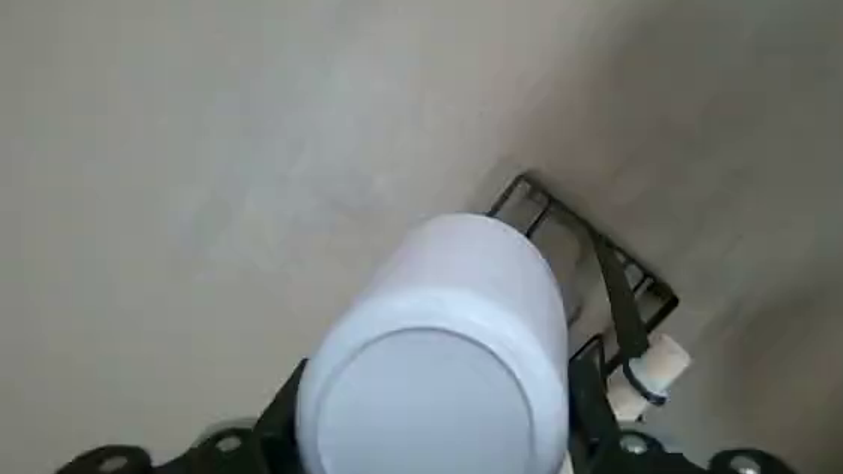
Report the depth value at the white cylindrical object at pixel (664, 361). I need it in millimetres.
208
